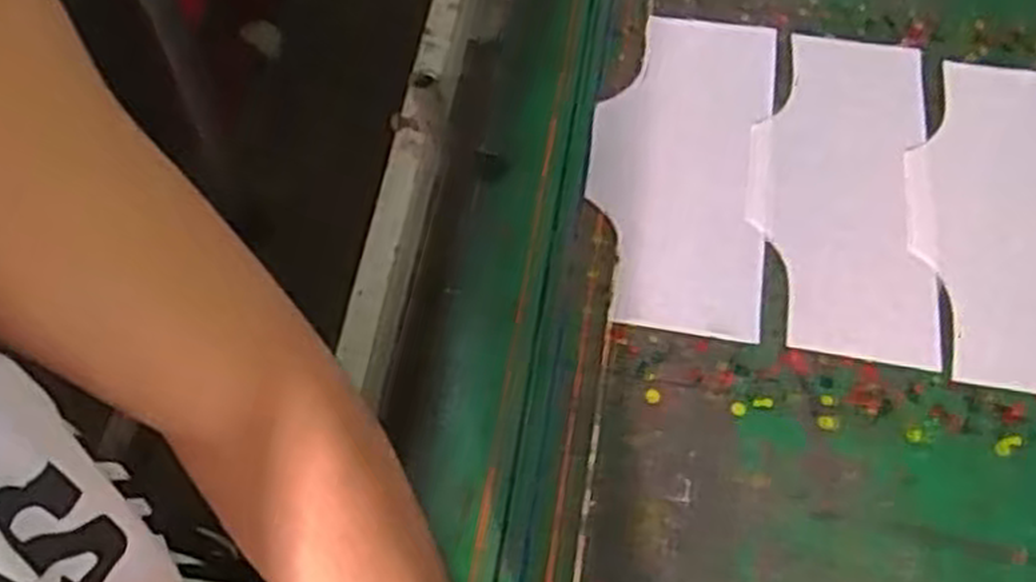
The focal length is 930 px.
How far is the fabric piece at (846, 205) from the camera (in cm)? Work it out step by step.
Edges: (829, 39), (853, 358)
Actual size ≈ 24.3 cm
Size in pixels = √((853 − 829)² + (358 − 39)²) = 320 px
Distance from the camera = focal length × actual size ÷ size in pixels = 930 × 24.3 ÷ 320 = 70.6 cm
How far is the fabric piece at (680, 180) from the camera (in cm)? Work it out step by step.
Edges: (693, 20), (668, 333)
Actual size ≈ 23.8 cm
Size in pixels = √((693 − 668)² + (333 − 20)²) = 314 px
Distance from the camera = focal length × actual size ÷ size in pixels = 930 × 23.8 ÷ 314 = 70.5 cm
